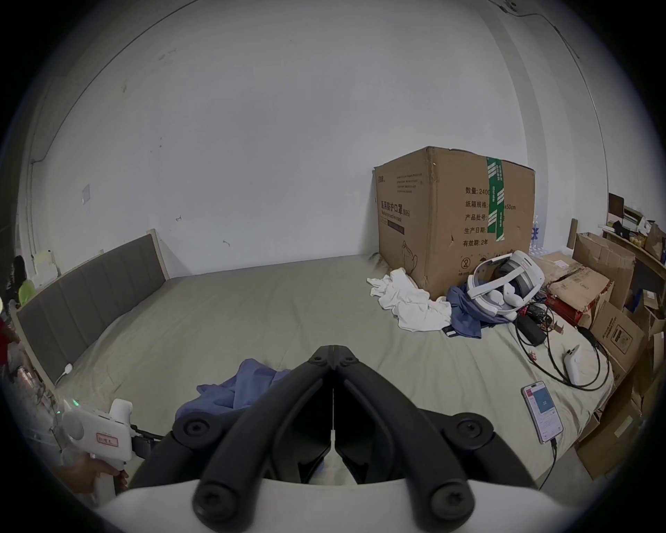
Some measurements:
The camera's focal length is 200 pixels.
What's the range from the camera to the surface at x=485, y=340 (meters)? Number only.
0.402
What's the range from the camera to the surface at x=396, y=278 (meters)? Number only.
0.693
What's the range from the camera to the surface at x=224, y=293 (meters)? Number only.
0.830
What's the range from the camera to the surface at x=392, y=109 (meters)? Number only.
0.865
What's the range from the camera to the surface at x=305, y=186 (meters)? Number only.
1.024
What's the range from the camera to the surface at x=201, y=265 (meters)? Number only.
1.143
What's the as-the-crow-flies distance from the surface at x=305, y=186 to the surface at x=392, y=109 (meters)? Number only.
0.692
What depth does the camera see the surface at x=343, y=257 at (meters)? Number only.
1.134
